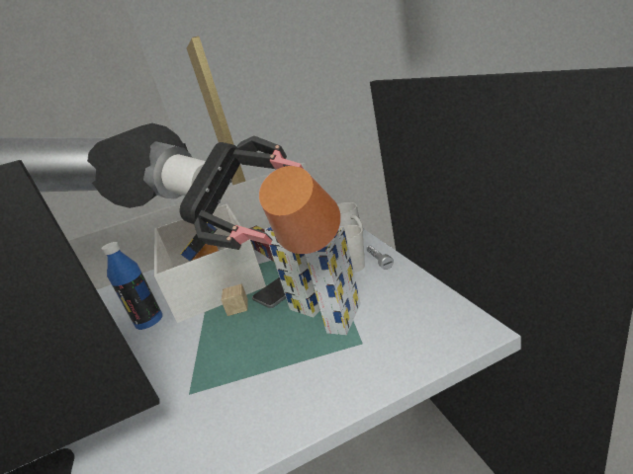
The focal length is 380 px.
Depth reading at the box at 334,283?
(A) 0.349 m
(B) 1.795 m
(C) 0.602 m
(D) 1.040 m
(C)

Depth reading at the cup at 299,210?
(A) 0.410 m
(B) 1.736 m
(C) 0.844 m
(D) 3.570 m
(A)

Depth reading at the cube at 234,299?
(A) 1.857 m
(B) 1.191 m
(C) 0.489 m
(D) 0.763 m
(D)

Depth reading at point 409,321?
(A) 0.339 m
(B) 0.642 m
(B)

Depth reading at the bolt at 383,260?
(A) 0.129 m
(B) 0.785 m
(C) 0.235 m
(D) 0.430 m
(B)

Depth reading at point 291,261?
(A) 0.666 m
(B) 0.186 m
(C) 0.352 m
(A)

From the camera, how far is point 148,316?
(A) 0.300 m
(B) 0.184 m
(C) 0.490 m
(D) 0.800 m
(D)

